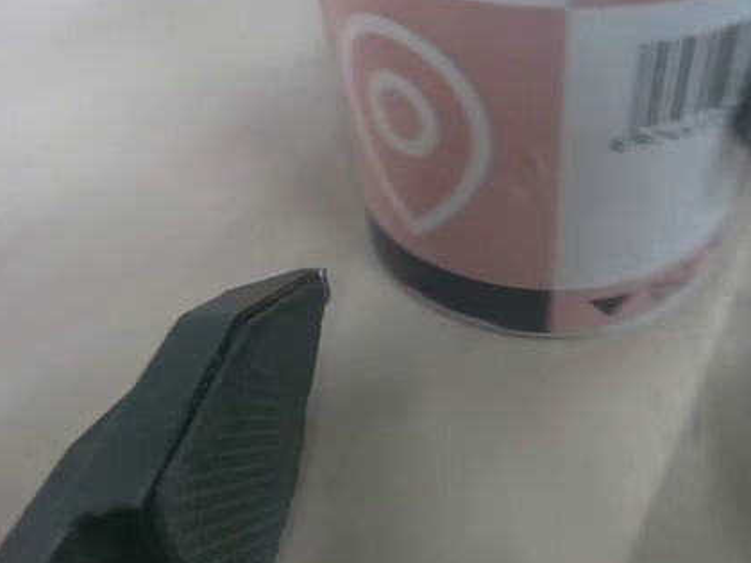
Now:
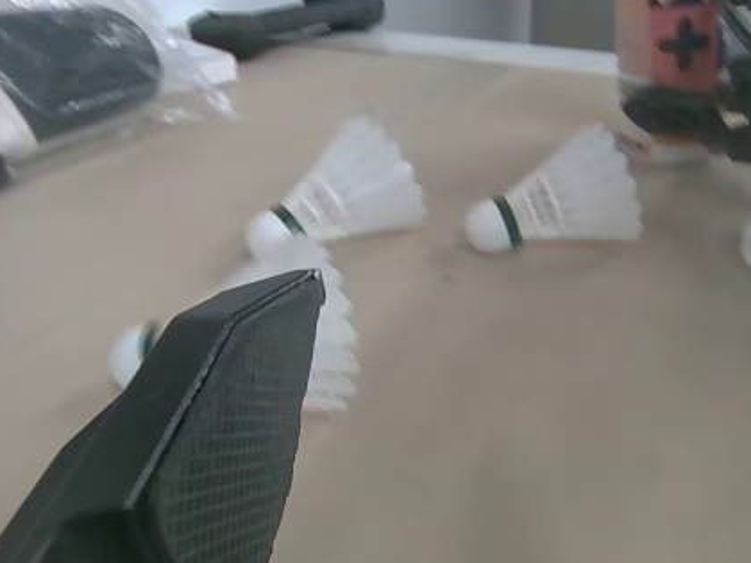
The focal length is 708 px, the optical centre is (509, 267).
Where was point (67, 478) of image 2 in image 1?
on the gripper
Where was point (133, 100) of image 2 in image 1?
out of view
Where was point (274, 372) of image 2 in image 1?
on the gripper
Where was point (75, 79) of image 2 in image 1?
out of view
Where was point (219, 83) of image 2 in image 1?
out of view
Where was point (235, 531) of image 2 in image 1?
on the gripper
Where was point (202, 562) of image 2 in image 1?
on the gripper
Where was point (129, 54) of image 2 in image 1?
out of view
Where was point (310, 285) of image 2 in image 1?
on the gripper
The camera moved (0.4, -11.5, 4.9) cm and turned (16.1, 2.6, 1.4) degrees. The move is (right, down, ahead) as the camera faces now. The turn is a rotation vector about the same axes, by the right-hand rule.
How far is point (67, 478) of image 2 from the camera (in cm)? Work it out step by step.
Same point in image 1: it moves with the camera, so can't triangulate
Depth by eye ≈ 5.6 cm
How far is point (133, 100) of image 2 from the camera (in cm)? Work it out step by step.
Same point in image 1: out of view, so can't triangulate
Depth by eye ≈ 47.8 cm
